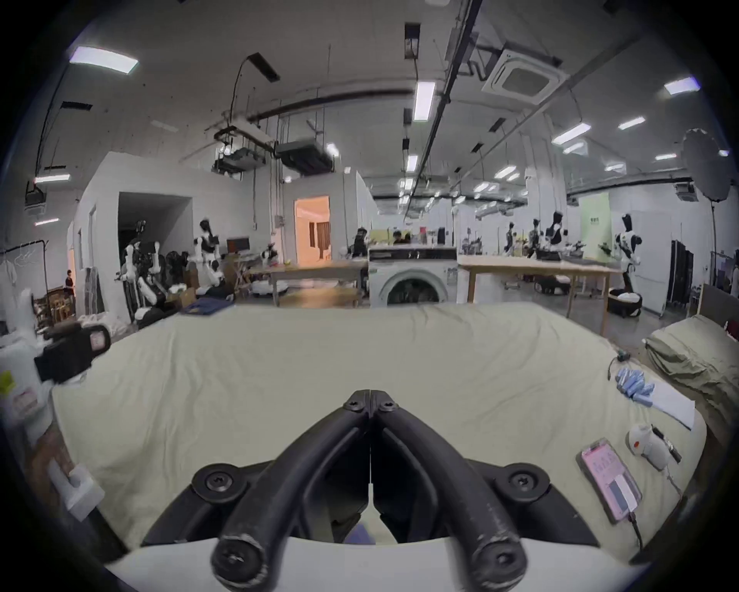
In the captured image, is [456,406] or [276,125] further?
[276,125]

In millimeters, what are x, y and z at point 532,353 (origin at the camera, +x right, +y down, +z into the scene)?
(467, 162, 499)

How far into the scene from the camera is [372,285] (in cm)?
144.2

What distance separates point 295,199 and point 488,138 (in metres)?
7.488

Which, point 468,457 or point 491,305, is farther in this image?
point 491,305

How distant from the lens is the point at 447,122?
556.8 centimetres

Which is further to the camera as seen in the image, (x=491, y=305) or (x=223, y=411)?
(x=491, y=305)

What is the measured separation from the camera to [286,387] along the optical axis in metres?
0.440

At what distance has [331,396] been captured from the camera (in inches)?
16.39

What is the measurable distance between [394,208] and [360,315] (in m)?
8.130

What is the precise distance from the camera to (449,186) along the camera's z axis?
7.265 meters

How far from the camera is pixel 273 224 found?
5776 mm

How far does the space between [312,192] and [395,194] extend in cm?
346.6

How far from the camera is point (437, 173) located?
746.8 cm

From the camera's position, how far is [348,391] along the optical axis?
16.92 inches

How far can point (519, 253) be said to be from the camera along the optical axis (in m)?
5.416

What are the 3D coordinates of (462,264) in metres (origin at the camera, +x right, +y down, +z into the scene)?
(0.608, -0.204, 1.335)

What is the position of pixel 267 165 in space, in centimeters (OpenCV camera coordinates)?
(-298.3, -382.2, 525.2)

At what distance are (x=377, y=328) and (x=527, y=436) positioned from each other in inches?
22.94

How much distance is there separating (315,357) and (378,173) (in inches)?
345.75

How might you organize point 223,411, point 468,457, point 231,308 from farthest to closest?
point 231,308 → point 223,411 → point 468,457

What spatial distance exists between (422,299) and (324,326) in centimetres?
84.6

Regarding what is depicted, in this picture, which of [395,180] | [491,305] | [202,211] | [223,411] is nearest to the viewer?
[223,411]
